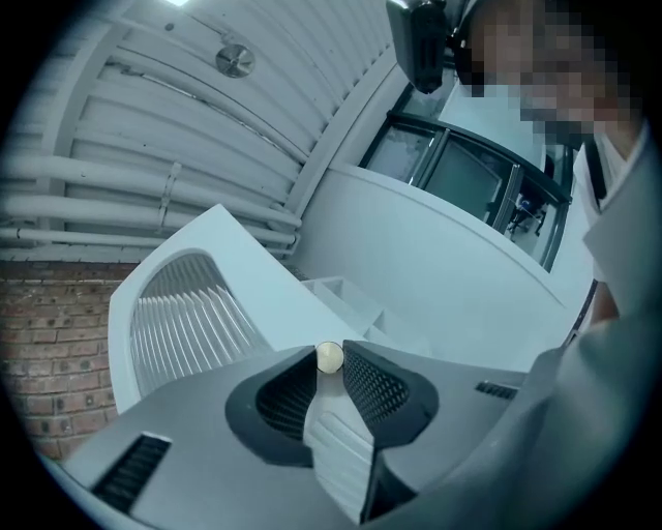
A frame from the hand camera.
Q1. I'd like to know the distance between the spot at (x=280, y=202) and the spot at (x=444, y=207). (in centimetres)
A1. 146.4 cm

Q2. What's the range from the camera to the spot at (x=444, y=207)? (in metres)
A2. 0.940 m

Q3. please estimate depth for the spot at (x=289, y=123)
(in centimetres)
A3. 104.1 cm

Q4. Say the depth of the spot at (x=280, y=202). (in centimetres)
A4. 150.6 cm

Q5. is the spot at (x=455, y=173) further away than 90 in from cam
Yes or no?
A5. no

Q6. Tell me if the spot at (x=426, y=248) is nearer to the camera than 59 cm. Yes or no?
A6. no

